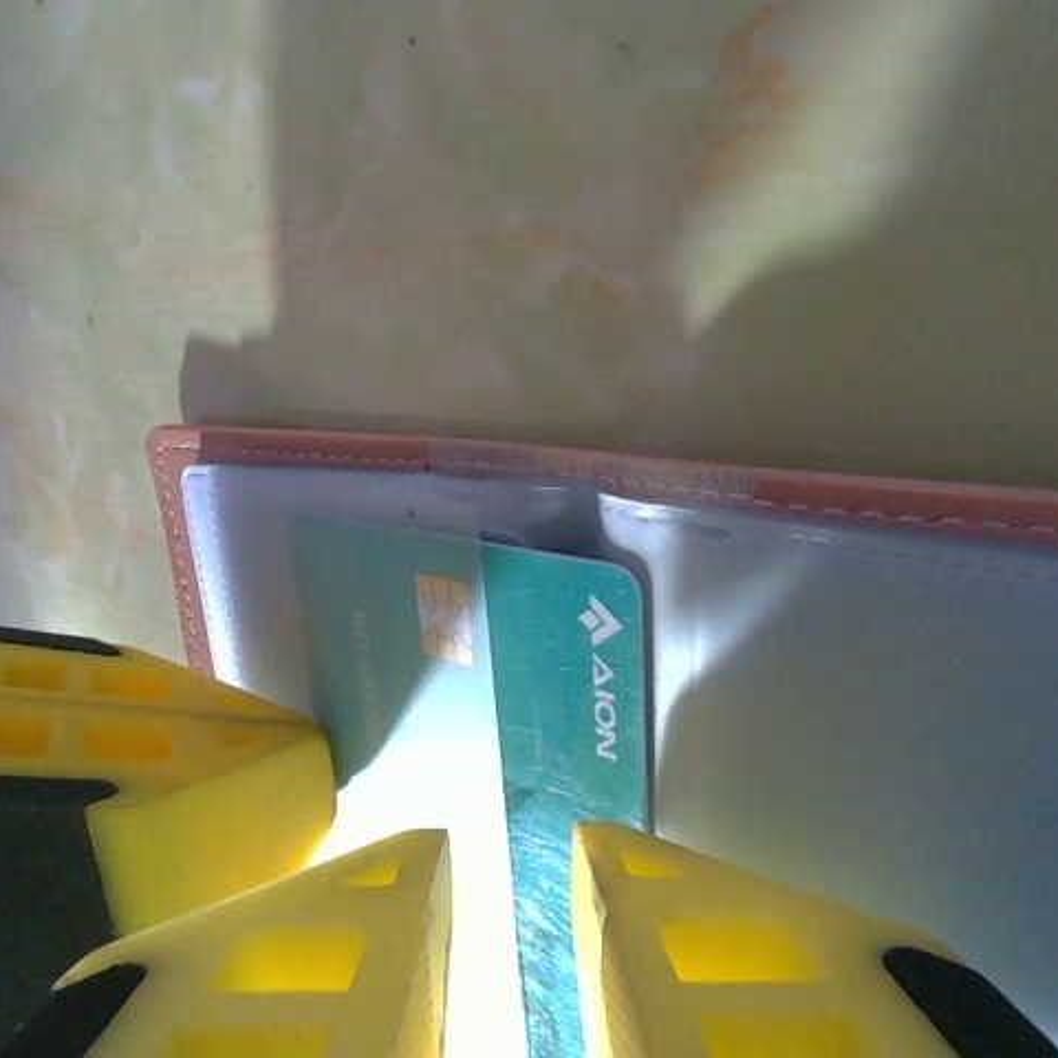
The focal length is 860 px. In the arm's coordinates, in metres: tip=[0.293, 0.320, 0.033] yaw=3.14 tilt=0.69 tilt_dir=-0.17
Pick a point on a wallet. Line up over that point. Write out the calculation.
Wallet: pixel (922, 710)
Going straight down, the gripper lands at: (573, 811)
Gap right in the picture: about 0.034 m
Gap up in the picture: about 0.022 m
Picture right, in the arm's axes = (cos(yaw), sin(yaw)) = (cos(3.14), sin(3.14)) = (-1.000, 0.002)
Picture up, in the arm's axes = (-sin(yaw), cos(yaw)) = (-0.002, -1.000)
Move = gap right * picture right + gap up * picture up = 0.034 * (-1.000, 0.002) + 0.022 * (-0.002, -1.000) = (-0.034, -0.022) m
Target = tip + move = (0.293, 0.320) + (-0.034, -0.022) = (0.259, 0.298) m
Length of the move = sqrt((-0.034)^2 + (-0.022)^2) = 0.040 m
Already lined up (within 0.02 m)? 0.040 >= 0.02, so no
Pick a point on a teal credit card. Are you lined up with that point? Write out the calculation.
Teal credit card: pixel (492, 660)
Going straight down, the gripper lands at: (573, 811)
Gap right in the picture: about -0.011 m
Gap up in the picture: about 0.017 m
Picture right, in the arm's axes = (cos(yaw), sin(yaw)) = (cos(3.14), sin(3.14)) = (-1.000, 0.002)
Picture up, in the arm's axes = (-sin(yaw), cos(yaw)) = (-0.002, -1.000)
Move = gap right * picture right + gap up * picture up = -0.011 * (-1.000, 0.002) + 0.017 * (-0.002, -1.000) = (0.011, -0.017) m
Target = tip + move = (0.293, 0.320) + (0.011, -0.017) = (0.304, 0.303) m
Length of the move = sqrt(0.011^2 + (-0.017)^2) = 0.02025 m
Lined up (within 0.02 m)? 0.02025 >= 0.02, so no
